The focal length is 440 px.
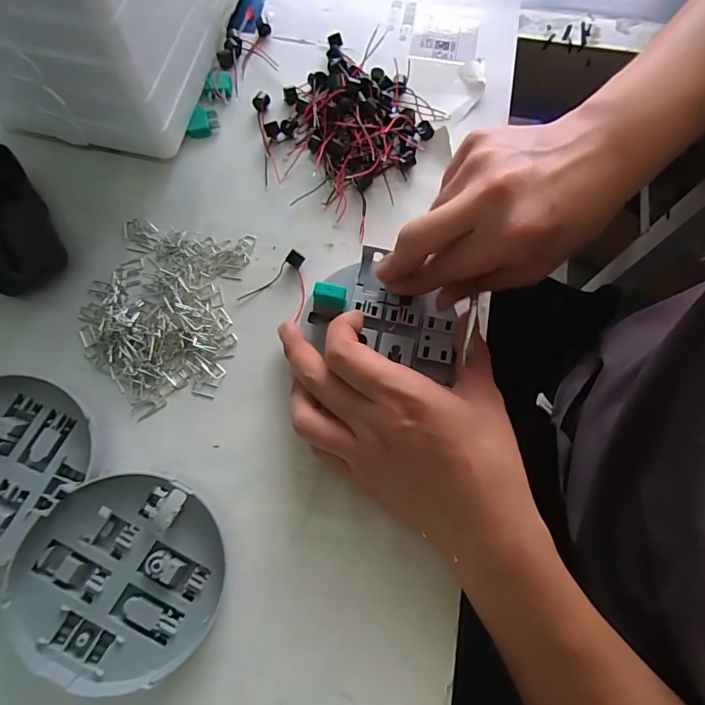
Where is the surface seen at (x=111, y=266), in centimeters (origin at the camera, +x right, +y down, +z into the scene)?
(-17.1, -6.1, 31.3)

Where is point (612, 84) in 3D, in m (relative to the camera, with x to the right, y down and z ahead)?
(0.147, -0.151, 0.249)

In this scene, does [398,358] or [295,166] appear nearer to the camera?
[398,358]

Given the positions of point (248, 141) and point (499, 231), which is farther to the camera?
point (248, 141)

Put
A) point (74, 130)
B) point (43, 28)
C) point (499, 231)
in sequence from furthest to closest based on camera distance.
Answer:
1. point (74, 130)
2. point (43, 28)
3. point (499, 231)

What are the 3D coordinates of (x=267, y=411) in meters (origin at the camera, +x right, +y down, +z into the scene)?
(-0.055, 0.038, 0.282)

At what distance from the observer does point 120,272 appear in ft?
1.015

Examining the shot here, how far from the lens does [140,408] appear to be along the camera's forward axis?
0.282 m

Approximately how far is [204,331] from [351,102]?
7.84 inches

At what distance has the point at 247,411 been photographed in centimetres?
28.2

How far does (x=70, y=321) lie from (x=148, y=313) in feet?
0.182

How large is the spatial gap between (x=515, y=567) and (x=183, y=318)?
245mm

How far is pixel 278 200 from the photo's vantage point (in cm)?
32.8

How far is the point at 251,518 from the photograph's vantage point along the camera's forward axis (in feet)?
0.857

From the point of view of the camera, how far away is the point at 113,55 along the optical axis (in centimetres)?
25.5

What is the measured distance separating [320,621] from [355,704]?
1.71 inches

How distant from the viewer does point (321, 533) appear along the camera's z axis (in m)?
0.262

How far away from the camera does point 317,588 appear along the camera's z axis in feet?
0.842

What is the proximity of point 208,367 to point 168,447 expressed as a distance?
0.055 metres

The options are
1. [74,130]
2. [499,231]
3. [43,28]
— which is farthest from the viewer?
[74,130]

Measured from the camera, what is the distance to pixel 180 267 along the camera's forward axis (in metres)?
0.310

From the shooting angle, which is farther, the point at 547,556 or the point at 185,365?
the point at 185,365

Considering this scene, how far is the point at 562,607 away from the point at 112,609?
23.1 cm
